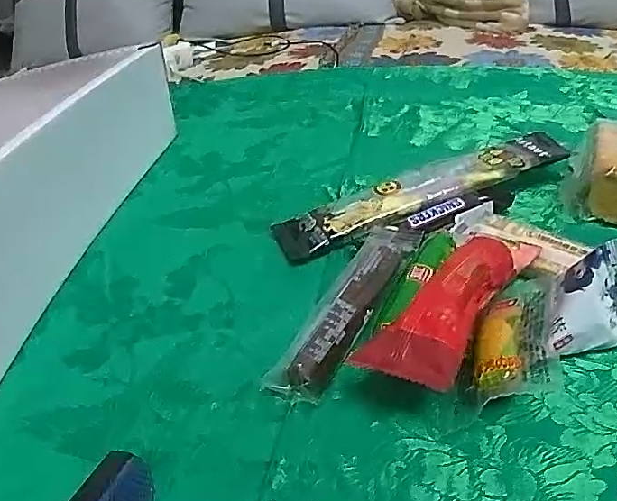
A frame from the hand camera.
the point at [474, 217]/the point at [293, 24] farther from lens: the point at [293, 24]
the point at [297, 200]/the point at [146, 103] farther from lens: the point at [146, 103]
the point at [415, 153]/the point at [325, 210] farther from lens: the point at [415, 153]
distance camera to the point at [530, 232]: 30.3 centimetres
